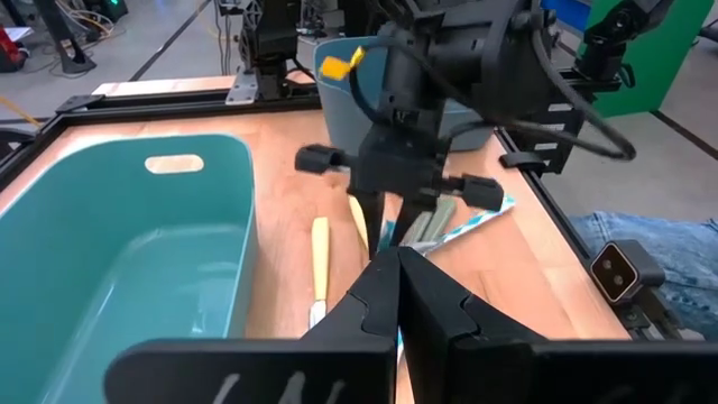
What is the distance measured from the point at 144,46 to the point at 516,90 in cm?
403.7

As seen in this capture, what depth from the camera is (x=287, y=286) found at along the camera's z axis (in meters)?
0.373

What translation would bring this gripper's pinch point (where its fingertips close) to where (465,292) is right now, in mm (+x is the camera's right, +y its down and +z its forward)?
(11, -1, -34)

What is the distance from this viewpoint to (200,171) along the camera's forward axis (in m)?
0.386

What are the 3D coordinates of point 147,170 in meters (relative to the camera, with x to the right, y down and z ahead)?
(-0.226, -0.038, 0.380)

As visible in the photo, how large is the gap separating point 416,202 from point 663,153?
7.349ft

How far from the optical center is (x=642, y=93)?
2.189m

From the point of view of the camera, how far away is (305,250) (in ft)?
1.340

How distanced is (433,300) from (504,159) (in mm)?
489

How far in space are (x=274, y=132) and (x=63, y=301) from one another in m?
0.367

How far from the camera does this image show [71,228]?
1.128ft

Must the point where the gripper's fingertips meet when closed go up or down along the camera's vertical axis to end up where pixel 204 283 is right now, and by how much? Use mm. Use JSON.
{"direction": "down", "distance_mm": 61}

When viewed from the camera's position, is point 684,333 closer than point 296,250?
Yes

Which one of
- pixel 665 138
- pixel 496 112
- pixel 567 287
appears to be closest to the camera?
pixel 496 112

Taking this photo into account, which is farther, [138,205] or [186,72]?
[186,72]

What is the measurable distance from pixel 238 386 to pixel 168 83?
836 mm

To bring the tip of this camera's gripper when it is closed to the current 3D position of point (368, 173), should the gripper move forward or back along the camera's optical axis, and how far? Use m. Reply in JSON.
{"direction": "forward", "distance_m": 0.159}

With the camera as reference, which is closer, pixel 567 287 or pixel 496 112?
pixel 496 112

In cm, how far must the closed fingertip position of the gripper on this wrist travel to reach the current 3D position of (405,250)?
0.9

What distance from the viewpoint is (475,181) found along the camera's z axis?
30.0cm

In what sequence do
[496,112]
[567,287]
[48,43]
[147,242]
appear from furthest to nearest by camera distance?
[48,43] > [147,242] > [567,287] > [496,112]

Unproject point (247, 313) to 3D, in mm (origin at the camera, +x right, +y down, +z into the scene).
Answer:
(-109, 103, 345)

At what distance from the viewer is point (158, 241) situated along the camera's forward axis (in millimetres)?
415

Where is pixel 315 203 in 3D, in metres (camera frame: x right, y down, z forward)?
(-0.059, -0.003, 0.467)

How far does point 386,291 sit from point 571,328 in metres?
0.330

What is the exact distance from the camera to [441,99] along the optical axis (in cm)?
28.7

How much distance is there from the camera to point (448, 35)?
0.251 m
